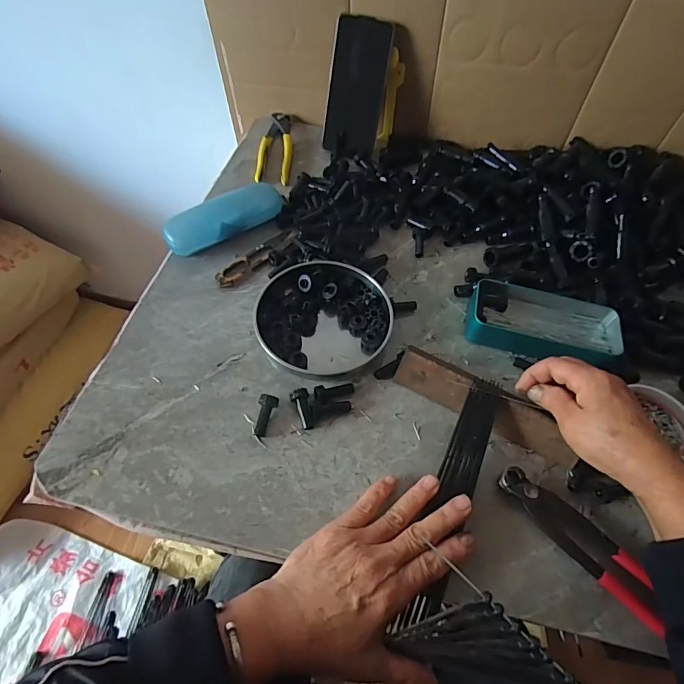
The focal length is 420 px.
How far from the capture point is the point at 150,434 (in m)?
0.380

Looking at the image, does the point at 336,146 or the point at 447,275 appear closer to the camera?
the point at 447,275

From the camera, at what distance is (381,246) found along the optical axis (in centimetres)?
53.3

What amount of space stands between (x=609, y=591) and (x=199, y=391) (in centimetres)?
38.7

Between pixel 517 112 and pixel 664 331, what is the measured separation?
1.196 feet

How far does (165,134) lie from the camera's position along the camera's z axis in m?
0.829

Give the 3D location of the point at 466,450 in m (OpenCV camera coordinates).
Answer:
(0.109, 0.095, 0.372)

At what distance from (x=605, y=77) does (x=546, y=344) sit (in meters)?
0.383

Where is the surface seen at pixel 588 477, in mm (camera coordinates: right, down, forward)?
(218, 120, 374)

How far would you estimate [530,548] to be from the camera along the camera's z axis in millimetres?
351

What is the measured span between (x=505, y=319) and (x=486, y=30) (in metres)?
0.376

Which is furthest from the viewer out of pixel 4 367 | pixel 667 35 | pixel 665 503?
pixel 4 367

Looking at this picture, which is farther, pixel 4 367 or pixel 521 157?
pixel 4 367

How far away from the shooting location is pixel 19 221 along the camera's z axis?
3.610 feet

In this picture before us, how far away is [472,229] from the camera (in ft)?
1.787

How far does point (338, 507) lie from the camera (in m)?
0.359

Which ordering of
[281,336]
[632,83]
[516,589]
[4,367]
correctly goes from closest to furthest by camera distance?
[516,589] → [281,336] → [632,83] → [4,367]

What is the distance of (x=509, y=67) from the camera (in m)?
0.562

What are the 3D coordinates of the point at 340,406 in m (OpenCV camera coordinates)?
(-0.002, 0.062, 0.405)

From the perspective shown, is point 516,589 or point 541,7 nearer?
point 516,589

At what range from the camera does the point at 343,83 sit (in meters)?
0.597

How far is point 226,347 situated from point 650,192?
588 mm

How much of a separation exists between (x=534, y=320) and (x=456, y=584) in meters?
0.284
